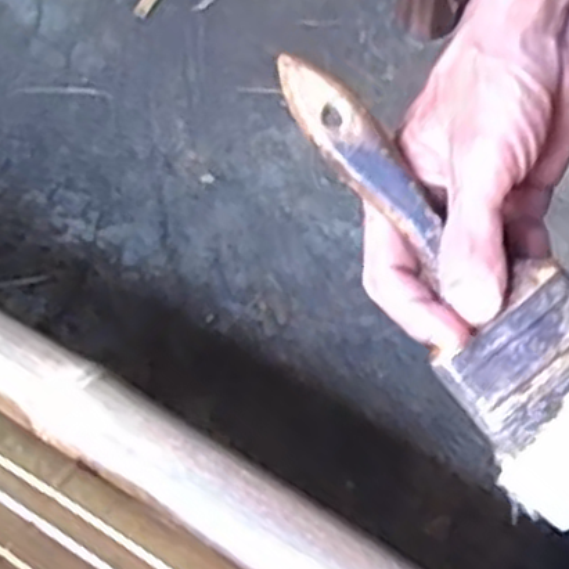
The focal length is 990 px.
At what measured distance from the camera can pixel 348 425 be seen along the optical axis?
3.392 feet

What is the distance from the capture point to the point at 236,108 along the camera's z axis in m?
1.235

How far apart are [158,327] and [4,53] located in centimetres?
47.9

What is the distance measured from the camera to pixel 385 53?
4.176 ft

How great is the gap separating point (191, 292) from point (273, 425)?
0.555 feet

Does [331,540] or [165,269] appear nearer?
[331,540]

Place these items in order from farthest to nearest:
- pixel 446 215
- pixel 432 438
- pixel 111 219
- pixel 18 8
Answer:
pixel 18 8, pixel 111 219, pixel 432 438, pixel 446 215

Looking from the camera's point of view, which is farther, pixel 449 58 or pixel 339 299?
pixel 339 299

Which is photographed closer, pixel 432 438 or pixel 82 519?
pixel 82 519

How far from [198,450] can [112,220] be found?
56.1 centimetres

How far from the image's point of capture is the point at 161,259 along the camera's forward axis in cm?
111.0

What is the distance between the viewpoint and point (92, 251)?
111.9cm

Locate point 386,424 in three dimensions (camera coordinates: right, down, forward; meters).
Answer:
(0.106, 0.145, 1.033)

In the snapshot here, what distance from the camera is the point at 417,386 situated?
1041mm

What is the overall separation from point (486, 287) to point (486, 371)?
0.109 ft

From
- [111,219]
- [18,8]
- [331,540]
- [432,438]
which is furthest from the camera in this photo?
[18,8]

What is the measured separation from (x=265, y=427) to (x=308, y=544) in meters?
0.444

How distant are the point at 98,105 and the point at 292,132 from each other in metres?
0.250

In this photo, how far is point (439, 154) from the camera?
0.368m

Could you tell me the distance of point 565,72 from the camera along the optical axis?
37.8 cm

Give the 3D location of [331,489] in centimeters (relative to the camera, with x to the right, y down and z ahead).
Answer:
(4.8, 20.7, 101.1)

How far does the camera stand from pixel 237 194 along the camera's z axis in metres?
1.150

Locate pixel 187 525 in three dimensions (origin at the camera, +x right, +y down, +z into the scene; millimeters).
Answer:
(-59, 146, 605)
